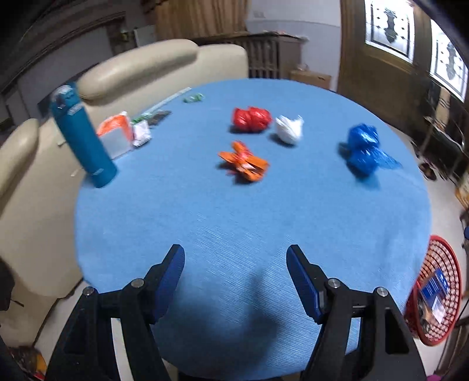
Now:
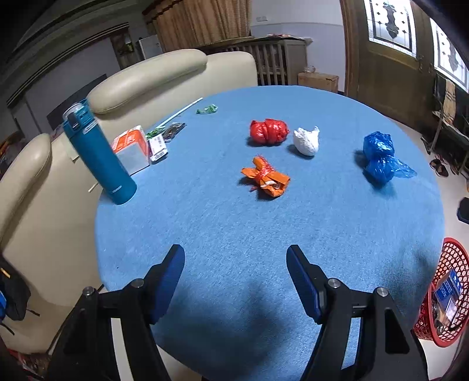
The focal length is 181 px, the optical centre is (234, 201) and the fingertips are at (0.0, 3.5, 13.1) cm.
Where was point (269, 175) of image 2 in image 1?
[247, 159]
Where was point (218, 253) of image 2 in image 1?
[192, 236]
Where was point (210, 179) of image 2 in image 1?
[189, 163]
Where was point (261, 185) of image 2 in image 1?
[239, 169]
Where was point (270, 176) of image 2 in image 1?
[248, 160]
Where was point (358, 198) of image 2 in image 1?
[340, 188]
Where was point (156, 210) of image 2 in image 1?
[134, 193]
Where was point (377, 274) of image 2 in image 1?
[358, 264]
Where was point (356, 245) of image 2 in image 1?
[336, 233]
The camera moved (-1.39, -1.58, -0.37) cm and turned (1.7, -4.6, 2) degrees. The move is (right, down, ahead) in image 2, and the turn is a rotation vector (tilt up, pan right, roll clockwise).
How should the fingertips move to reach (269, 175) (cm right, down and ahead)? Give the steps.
Same point in image 1: (247, 159)
Lens distortion: small
Corrected for the turn = (247, 159) rotated by (-1.7, 4.6, -2) degrees = (260, 164)
Disparity in y = 164 − 175 = -11 px
Pixels from centre = 164 − 201 = -37 px
Depth = (focal length × move down − pixels from centre × move ahead) ÷ disparity = (181 × (-1.58) − (-37) × (-0.37)) ÷ (-11) = (-285.98 − 13.69) ÷ (-11) = -299.67 ÷ (-11) = 27.2 cm
Right of the camera = (x − centre x) × depth ÷ focal length = (269 − 234) × 27.2 ÷ 181 = 5.3 cm
Down from the camera = (y − centre y) × depth ÷ focal length = (175 − 201) × 27.2 ÷ 181 = -3.9 cm
Offset = (right, down, depth) − fingertips = (5.3, -3.9, 27.2) − (0.0, 3.5, 13.1) = (5.3, -7.4, 14.1) cm
Between the fingers? no
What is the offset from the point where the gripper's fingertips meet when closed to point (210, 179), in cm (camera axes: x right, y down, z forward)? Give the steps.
Same point in image 1: (189, 163)
Lens distortion: small
Corrected for the turn = (189, 163) rotated by (-1.7, 4.6, -2) degrees = (203, 170)
Disparity in y = 170 − 179 = -9 px, too small to triangulate
Depth by eye ≈ 31.8 cm
Right of the camera = (x − centre x) × depth ÷ focal length = (210 − 234) × 31.8 ÷ 181 = -4.2 cm
Down from the camera = (y − centre y) × depth ÷ focal length = (179 − 201) × 31.8 ÷ 181 = -3.9 cm
Offset = (right, down, depth) − fingertips = (-4.2, -3.9, 31.8) − (0.0, 3.5, 13.1) = (-4.2, -7.4, 18.7) cm
Between the fingers? no
